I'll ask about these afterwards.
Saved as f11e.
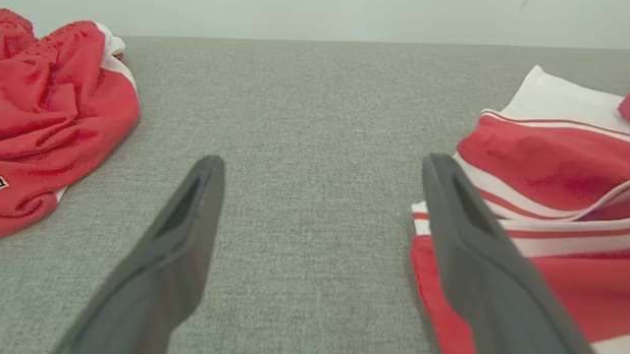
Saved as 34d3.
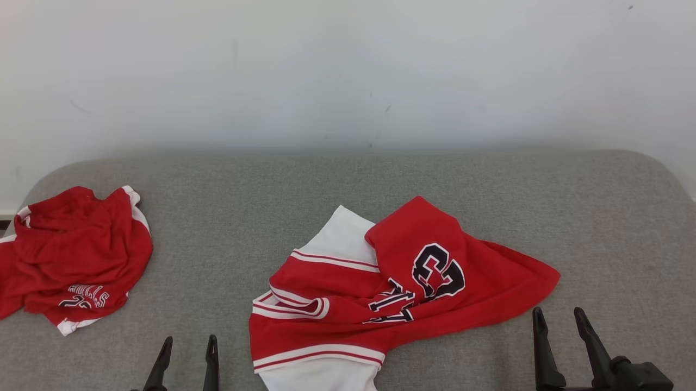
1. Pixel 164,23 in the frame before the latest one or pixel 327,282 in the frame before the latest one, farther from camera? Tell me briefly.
Looks like pixel 164,23 in the frame before the latest one.
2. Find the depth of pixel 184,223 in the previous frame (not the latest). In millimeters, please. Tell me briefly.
About 87 millimetres.
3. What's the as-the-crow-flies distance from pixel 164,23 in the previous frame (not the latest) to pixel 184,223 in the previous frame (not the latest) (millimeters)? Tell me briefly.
Roughly 566 millimetres.
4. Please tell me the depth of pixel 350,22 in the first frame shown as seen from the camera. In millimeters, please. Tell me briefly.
594 millimetres.
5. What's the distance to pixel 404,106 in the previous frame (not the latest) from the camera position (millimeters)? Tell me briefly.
Roughly 328 millimetres.
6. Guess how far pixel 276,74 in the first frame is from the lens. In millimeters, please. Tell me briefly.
The camera is 369 millimetres from pixel 276,74 in the first frame.
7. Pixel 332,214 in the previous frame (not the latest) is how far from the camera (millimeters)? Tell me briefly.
The camera is 244 millimetres from pixel 332,214 in the previous frame (not the latest).
